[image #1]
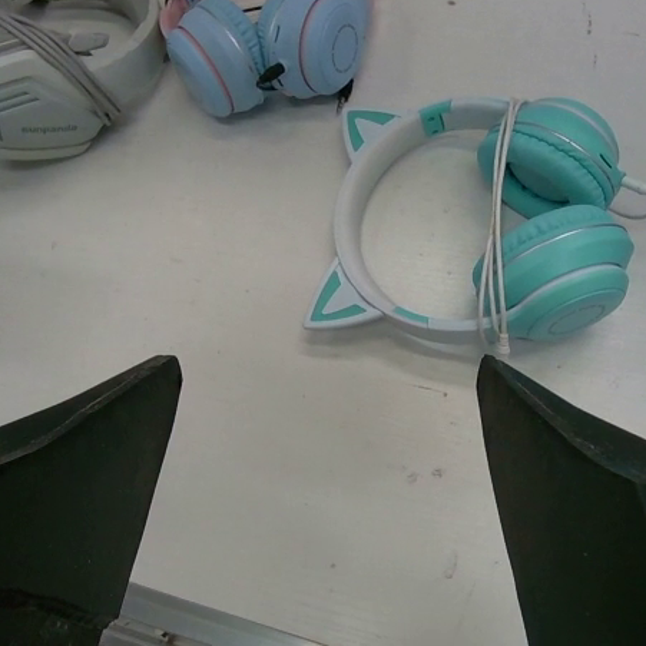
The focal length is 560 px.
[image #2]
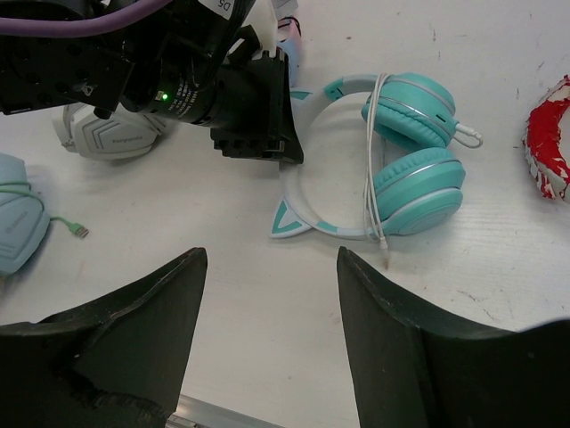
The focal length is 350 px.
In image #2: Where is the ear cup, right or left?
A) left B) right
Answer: B
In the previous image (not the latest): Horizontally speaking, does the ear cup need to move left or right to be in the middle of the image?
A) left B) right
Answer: B
